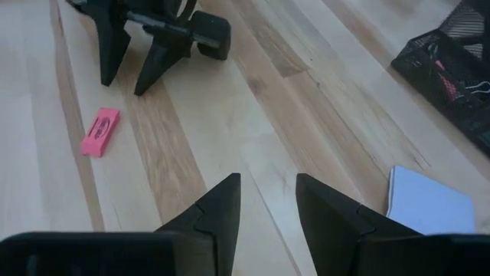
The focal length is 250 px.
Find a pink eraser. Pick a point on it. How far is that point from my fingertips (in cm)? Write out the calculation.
Where the fingertips would meet: pixel (269, 181), depth ≈ 10.9 cm
Pink eraser: pixel (96, 140), depth ≈ 23.5 cm
Forward = object depth − fingertip depth = 23.5 − 10.9 = 12.6 cm
Right of the fingertips ≈ -15.2 cm
Down from the fingertips ≈ -1.7 cm
Total distance = √(forward² + right² + down²) = √(12.6² + (-15.2)² + (-1.7)²) = 19.8 cm
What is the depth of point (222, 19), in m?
0.250
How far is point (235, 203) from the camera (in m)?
0.085
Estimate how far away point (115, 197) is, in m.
0.220
